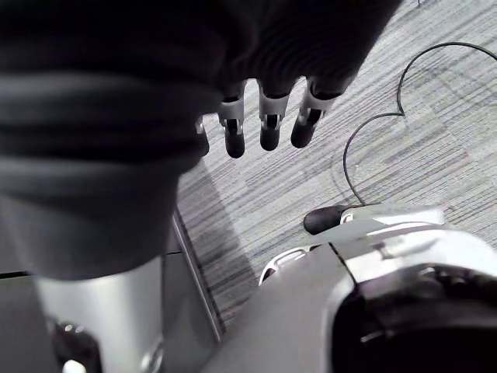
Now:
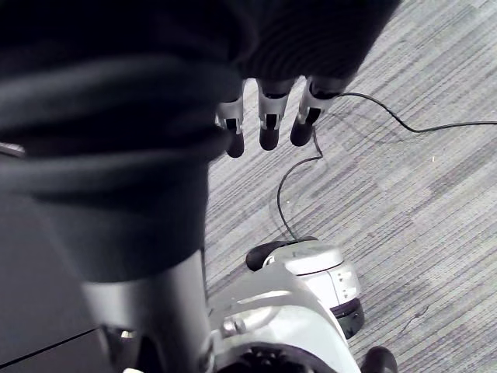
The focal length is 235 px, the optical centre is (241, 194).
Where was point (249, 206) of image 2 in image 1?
[312, 167]
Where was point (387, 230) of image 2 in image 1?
[472, 205]
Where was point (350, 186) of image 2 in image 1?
[434, 153]
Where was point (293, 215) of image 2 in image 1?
[362, 180]
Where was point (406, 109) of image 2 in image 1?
out of view
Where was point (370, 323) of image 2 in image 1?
hidden
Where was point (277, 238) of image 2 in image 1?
[340, 203]
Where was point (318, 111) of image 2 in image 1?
on the gripper
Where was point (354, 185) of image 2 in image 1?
[439, 152]
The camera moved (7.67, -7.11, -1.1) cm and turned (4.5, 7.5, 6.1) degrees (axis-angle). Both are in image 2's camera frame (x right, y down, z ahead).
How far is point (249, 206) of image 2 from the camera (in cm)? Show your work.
Match in image 1: (312, 167)
Lens distortion: small
With the camera's turn undone = (312, 167) rotated by (-4.5, -7.5, -6.1) degrees = (277, 181)
Parallax in x = 277 - 249 = 28 px
Pixels from centre = 277 - 241 = 36 px
Depth = (focal length * move right - pixels from centre * move ahead) / parallax = (235 * 7.67 - 36 * (-1.1)) / 28 = (1802.45 - (-39.6)) / 28 = 1842.05 / 28 = 65.8 cm
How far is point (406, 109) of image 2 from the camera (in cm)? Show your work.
Match in image 1: out of view, so can't triangulate
Depth: about 60.0 cm
